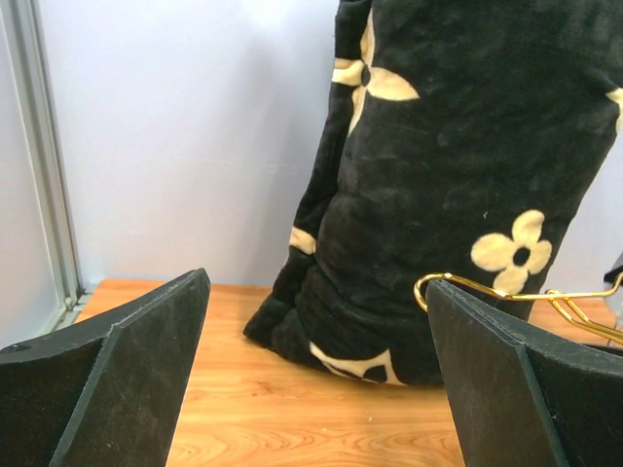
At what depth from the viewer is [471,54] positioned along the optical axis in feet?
1.17

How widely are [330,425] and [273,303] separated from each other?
185 mm

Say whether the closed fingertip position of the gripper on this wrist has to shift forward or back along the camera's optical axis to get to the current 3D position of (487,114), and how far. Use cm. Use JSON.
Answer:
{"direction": "forward", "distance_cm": 21.5}

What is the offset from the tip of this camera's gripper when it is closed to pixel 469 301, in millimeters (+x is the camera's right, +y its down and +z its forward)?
(47, 1, -35)

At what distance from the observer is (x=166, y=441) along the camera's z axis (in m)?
0.11

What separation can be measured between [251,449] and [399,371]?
0.656ft

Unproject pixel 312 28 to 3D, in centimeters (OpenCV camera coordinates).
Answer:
(-0.7, -29.9, 54.2)

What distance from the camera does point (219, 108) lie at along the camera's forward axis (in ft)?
1.89

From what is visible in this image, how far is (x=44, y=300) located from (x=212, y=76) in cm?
44.7

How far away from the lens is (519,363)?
0.08 metres

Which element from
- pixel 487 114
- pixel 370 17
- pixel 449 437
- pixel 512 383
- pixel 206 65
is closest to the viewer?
pixel 512 383

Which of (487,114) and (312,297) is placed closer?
(487,114)

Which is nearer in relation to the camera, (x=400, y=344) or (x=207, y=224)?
(x=400, y=344)

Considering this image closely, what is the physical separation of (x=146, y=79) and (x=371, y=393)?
0.55 metres

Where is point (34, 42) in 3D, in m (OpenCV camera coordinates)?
(-0.374, -0.257, 0.496)

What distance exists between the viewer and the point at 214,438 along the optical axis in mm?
440

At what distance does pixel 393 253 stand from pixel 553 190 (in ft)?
0.58

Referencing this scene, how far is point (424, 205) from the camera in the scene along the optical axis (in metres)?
0.40

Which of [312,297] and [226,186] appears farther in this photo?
[226,186]

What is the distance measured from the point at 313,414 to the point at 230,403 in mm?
109

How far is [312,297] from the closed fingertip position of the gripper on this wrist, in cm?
36.6

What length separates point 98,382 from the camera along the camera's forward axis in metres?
0.08

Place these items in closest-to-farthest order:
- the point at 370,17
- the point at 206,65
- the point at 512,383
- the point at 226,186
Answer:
the point at 512,383 → the point at 370,17 → the point at 206,65 → the point at 226,186

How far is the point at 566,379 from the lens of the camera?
0.07 metres

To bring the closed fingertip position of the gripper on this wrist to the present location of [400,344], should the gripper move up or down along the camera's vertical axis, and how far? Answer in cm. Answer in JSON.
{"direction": "down", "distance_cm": 11.1}

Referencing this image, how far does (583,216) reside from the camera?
766 millimetres

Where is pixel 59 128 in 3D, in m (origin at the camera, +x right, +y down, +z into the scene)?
(-0.383, -0.161, 0.558)
